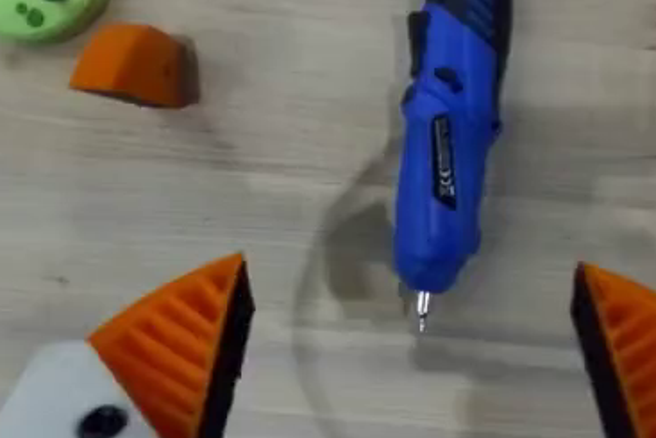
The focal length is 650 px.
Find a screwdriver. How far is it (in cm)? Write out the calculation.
Pixel: (454, 118)
Edges: (404, 127), (495, 134)
Span in the image = √((495 - 404)² + (134 - 127)²) = 91 px
Physical span ≈ 4.9 cm
Distance from the camera = focal length × physical span / span in the image = 650 × 4.9 / 91 = 35.0 cm
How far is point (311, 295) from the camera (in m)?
0.393
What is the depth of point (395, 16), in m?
0.373
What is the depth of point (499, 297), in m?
0.393
